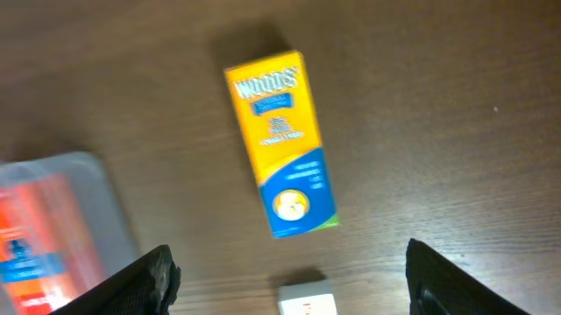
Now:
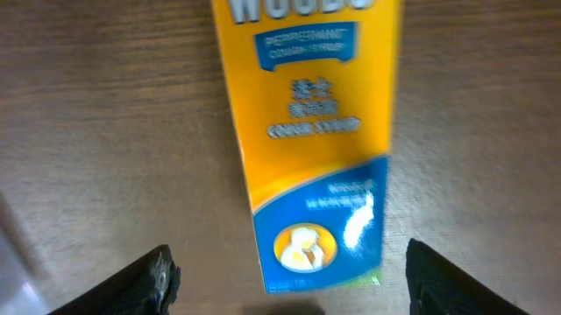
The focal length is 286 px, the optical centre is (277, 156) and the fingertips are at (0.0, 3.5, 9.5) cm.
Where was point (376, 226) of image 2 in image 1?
[326, 186]
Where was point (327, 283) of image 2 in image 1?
[309, 227]
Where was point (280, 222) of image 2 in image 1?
[275, 190]
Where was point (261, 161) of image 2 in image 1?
[261, 157]
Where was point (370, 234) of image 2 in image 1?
[324, 192]
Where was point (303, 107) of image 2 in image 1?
[276, 129]
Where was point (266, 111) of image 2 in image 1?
[259, 133]
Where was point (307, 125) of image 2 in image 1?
[279, 137]
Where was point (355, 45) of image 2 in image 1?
[292, 101]
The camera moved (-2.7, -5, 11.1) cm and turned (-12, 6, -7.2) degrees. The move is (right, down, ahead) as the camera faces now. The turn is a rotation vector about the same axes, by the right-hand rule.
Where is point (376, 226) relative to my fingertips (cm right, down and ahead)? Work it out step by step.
Match in image 1: (326, 186)
Lens distortion: small
Without the rotation = (326, 186) rotated by (12, -6, 7.2) degrees = (295, 130)
Parallax in y = 130 - 226 = -96 px
Pixels from centre = 130 - 156 = -26 px
Depth = (focal length · move down - pixels from centre · move ahead) / parallax = (286 · (-5) - (-26) · 11.1) / (-96) = (-1430 - (-288.6)) / (-96) = -1141.4 / (-96) = 11.9 cm
Right of the camera = (x - centre x) · depth / focal length = (376 - 277) · 11.9 / 286 = 4.1 cm
Down from the camera = (y - centre y) · depth / focal length = (226 - 156) · 11.9 / 286 = 2.9 cm
From the fingertips = (right, down, depth) - fingertips = (4.1, 2.9, 11.9) - (0.0, 3.5, 9.5) = (4.1, -0.6, 2.4) cm
Would closing now pinch that exact spot? no
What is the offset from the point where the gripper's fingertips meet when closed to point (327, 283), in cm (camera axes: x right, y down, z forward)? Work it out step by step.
Match in image 1: (309, 227)
Lens distortion: small
Without the rotation = (309, 227) rotated by (12, -6, 7.2) degrees = (273, 167)
Parallax in y = 167 - 283 = -116 px
Pixels from centre = 167 - 156 = 11 px
Depth = (focal length · move down - pixels from centre · move ahead) / parallax = (286 · (-5) - 11 · 11.1) / (-116) = (-1430 - 122.1) / (-116) = -1552.1 / (-116) = 13.4 cm
Right of the camera = (x - centre x) · depth / focal length = (327 - 277) · 13.4 / 286 = 2.3 cm
Down from the camera = (y - centre y) · depth / focal length = (283 - 156) · 13.4 / 286 = 6.0 cm
From the fingertips = (right, down, depth) - fingertips = (2.3, 6.0, 13.4) - (0.0, 3.5, 9.5) = (2.3, 2.5, 3.9) cm
Would closing now pinch that exact spot? no
